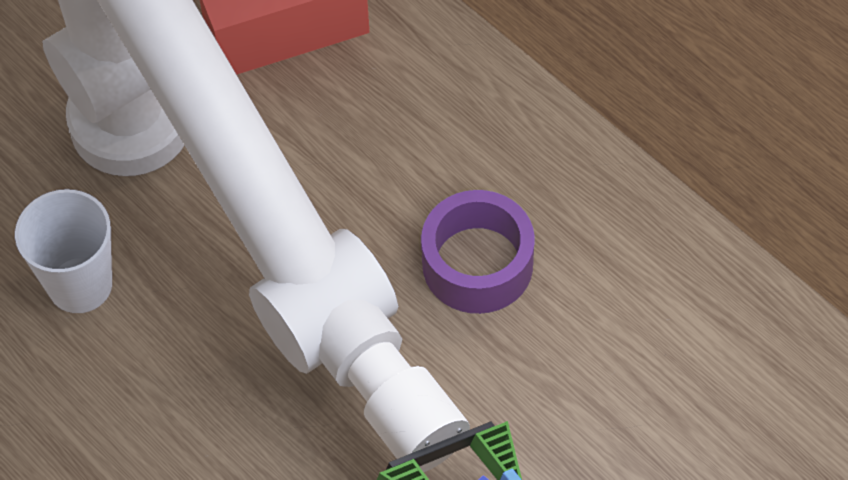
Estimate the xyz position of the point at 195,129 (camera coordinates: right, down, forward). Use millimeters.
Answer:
(-186, -90, 1812)

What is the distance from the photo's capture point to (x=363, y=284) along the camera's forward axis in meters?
1.862

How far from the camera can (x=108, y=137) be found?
6.725 ft

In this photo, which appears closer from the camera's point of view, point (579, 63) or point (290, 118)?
point (290, 118)

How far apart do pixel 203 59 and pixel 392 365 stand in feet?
0.967

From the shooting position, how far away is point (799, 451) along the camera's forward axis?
6.299 ft

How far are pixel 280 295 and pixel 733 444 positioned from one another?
415 mm

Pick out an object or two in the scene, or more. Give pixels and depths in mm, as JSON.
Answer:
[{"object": "cup", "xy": [65, 244], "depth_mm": 2003}]

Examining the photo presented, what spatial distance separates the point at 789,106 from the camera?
10.542 feet

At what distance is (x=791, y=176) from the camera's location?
3155 millimetres

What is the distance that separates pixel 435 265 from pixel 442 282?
0.054 ft

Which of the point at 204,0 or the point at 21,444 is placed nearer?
the point at 21,444

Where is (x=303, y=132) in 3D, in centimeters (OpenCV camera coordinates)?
(-11.3, -10.1, 209.0)

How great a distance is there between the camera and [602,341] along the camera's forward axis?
1.976 m

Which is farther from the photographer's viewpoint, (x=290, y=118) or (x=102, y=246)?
(x=290, y=118)

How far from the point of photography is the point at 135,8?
1.776 meters

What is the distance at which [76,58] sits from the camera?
1942mm

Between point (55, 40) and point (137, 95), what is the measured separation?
88mm
